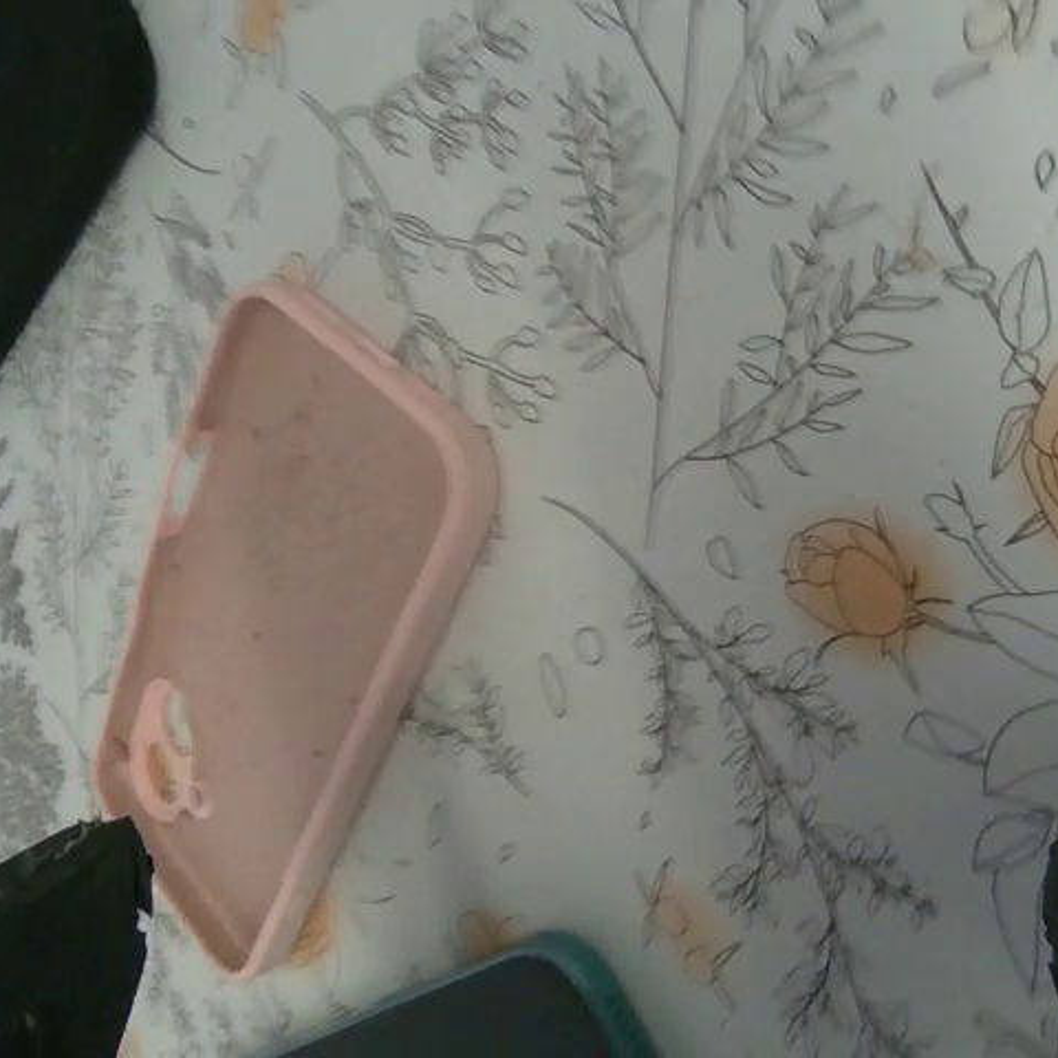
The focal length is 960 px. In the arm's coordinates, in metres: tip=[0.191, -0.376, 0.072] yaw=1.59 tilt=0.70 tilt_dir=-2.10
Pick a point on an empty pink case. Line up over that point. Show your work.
Empty pink case: at (300, 618)
Where the gripper would land: (820, 727)
Offset right in the picture: about -0.114 m
Offset up in the picture: about 0.006 m
Picture right, in the arm's axes = (cos(yaw), sin(yaw)) = (cos(1.59), sin(1.59)) = (-0.019, 1.000)
Picture up, in the arm's axes = (-sin(yaw), cos(yaw)) = (-1.000, -0.019)
Move = offset right * picture right + offset up * picture up = -0.114 * (-0.019, 1.000) + 0.006 * (-1.000, -0.019) = (-0.004, -0.114) m
New position = tip + move = (0.191, -0.376) + (-0.004, -0.114) = (0.187, -0.490) m
Distance to move = sqrt((-0.004)^2 + (-0.114)^2) = 0.114 m
Already lined up (within 0.02 m)? 0.114 >= 0.02, so no
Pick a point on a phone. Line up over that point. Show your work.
Phone: at (499, 1019)
Where the gripper would land: (820, 727)
Offset right in the picture: about -0.058 m
Offset up in the picture: about -0.063 m
Picture right, in the arm's axes = (cos(yaw), sin(yaw)) = (cos(1.59), sin(1.59)) = (-0.019, 1.000)
Picture up, in the arm's axes = (-sin(yaw), cos(yaw)) = (-1.000, -0.019)
Move = offset right * picture right + offset up * picture up = -0.058 * (-0.019, 1.000) + (-0.063) * (-1.000, -0.019) = (0.064, -0.057) m
New position = tip + move = (0.191, -0.376) + (0.064, -0.057) = (0.255, -0.433) m
Distance to move = sqrt(0.064^2 + (-0.057)^2) = 0.086 m
Already lined up (within 0.02 m)? 0.086 >= 0.02, so no
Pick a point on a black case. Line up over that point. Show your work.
Black case: at (3, 188)
Where the gripper would land: (820, 727)
Offset right in the picture: about -0.232 m
Offset up in the picture: about 0.113 m
Picture right, in the arm's axes = (cos(yaw), sin(yaw)) = (cos(1.59), sin(1.59)) = (-0.019, 1.000)
Picture up, in the arm's axes = (-sin(yaw), cos(yaw)) = (-1.000, -0.019)
Move = offset right * picture right + offset up * picture up = -0.232 * (-0.019, 1.000) + 0.113 * (-1.000, -0.019) = (-0.109, -0.234) m
New position = tip + move = (0.191, -0.376) + (-0.109, -0.234) = (0.082, -0.610) m
Distance to move = sqrt((-0.109)^2 + (-0.234)^2) = 0.258 m
Already lined up (within 0.02 m)? 0.258 >= 0.02, so no
